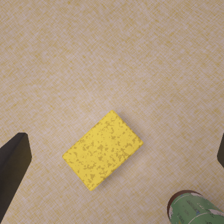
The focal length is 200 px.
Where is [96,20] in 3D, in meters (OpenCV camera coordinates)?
(-0.025, -0.148, 0.332)

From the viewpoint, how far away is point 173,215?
0.254 meters

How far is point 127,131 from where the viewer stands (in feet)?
0.875

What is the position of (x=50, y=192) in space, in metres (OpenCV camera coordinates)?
(-0.095, 0.124, 0.305)

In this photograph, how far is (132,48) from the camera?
0.322 meters

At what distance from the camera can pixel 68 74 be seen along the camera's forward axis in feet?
1.066

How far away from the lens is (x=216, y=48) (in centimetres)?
31.2

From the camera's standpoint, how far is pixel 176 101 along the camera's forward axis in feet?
1.009

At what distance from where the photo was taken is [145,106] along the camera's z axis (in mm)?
310

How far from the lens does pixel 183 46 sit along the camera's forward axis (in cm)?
31.6

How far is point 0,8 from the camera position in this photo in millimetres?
348

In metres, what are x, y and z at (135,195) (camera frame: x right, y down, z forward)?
(0.035, 0.121, 0.296)
